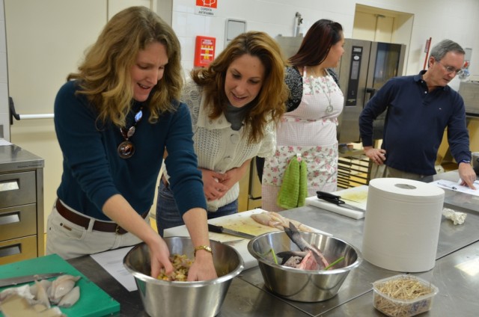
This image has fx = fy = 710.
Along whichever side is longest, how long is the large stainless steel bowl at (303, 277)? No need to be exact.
1 foot
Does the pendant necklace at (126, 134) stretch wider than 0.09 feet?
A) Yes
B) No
A) Yes
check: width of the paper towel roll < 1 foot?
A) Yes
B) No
A) Yes
